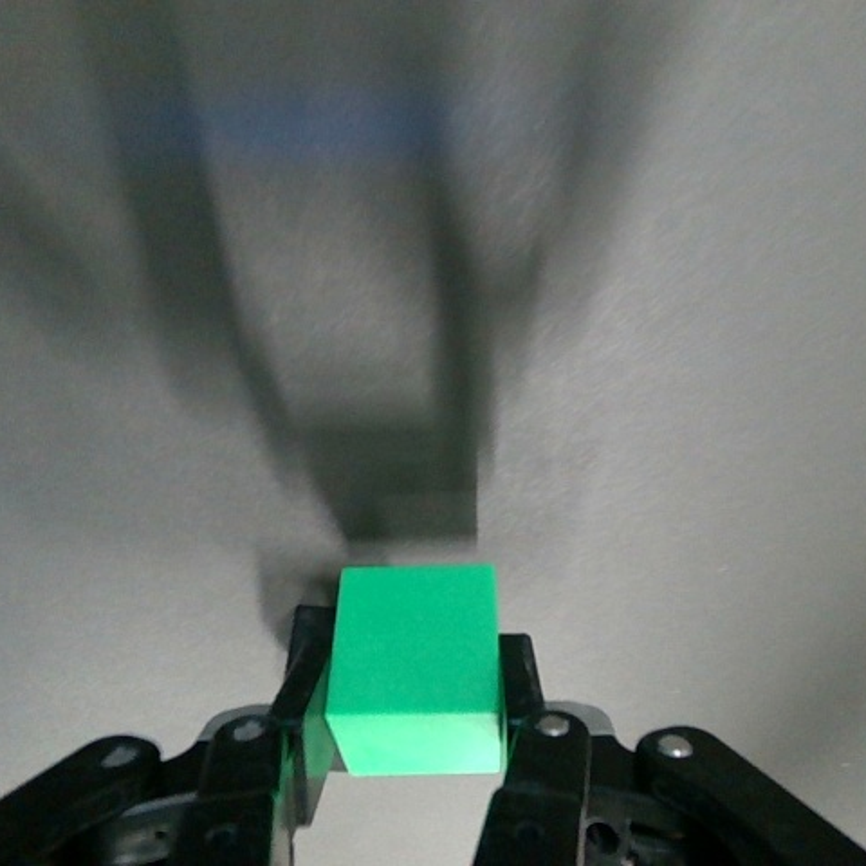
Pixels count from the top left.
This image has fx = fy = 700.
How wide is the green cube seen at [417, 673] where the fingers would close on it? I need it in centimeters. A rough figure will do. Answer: About 3 centimeters across.
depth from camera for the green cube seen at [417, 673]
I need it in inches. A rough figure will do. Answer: 6 inches or so.
